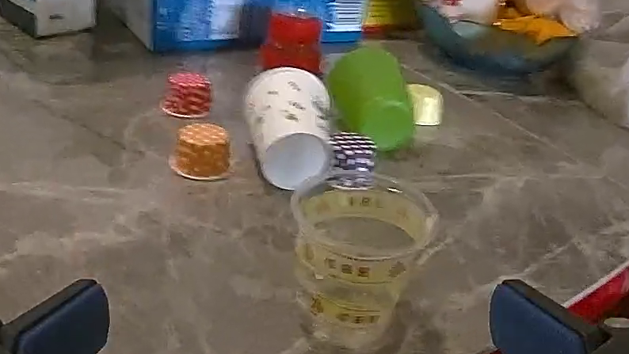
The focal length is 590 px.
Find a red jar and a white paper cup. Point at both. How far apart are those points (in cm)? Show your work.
Red jar: pixel (292, 40), depth ≈ 63.5 cm
White paper cup: pixel (287, 127), depth ≈ 42.5 cm
Gap in the image plane ≈ 10.1 cm
Depth gap = 63.5 − 42.5 = 21.0 cm
Total distance = √(gap in the image plane² + depth gap²) = √(10.1² + 21.0²) = 23.3 cm
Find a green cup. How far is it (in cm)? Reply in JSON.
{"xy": [371, 100], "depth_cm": 49.9}
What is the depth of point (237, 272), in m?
0.352
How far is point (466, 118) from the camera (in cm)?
62.7
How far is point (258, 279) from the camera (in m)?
0.351
